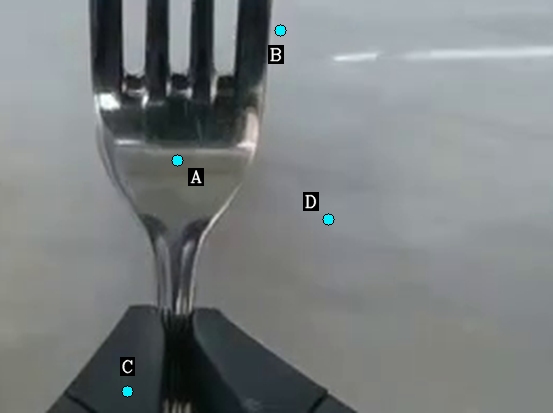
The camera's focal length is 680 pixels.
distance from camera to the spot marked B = 12.0 cm
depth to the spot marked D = 12.0 cm
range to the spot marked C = 7.3 cm
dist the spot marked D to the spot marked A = 3.1 cm
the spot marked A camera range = 10.1 cm
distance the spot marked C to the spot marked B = 7.1 cm
